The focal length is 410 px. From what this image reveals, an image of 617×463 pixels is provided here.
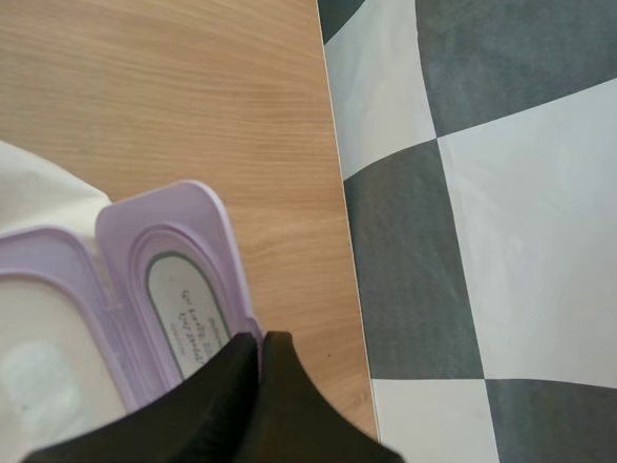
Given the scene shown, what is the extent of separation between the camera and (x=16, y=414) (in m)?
0.15

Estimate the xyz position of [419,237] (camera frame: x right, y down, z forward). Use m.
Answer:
(0.076, 0.004, 0.278)

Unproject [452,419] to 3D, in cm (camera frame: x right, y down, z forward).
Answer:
(9.4, 12.3, 26.2)

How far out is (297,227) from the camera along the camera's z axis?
0.798 ft

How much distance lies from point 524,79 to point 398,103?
85mm

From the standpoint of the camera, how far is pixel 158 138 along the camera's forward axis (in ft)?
0.66

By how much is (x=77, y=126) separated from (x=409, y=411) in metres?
0.26

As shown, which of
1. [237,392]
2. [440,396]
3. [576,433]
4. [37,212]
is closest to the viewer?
[237,392]

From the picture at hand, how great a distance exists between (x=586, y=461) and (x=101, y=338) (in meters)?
0.25

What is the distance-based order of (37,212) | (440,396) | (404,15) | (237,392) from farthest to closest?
1. (404,15)
2. (440,396)
3. (37,212)
4. (237,392)

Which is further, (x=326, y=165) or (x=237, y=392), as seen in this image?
(x=326, y=165)

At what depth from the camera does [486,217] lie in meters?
0.25

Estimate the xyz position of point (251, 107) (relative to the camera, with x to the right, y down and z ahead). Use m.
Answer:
(-0.033, -0.072, 0.237)

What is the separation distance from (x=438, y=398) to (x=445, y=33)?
0.792 feet

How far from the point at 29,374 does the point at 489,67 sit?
0.28 m

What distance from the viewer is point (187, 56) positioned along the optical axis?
21.8 cm

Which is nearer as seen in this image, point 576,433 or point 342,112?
point 576,433

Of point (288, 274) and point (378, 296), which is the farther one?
point (378, 296)

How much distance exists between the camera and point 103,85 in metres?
0.19

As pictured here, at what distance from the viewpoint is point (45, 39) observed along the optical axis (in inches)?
7.05

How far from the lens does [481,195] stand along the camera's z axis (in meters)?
0.25

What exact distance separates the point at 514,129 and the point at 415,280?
0.370ft

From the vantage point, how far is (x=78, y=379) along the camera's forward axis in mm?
163
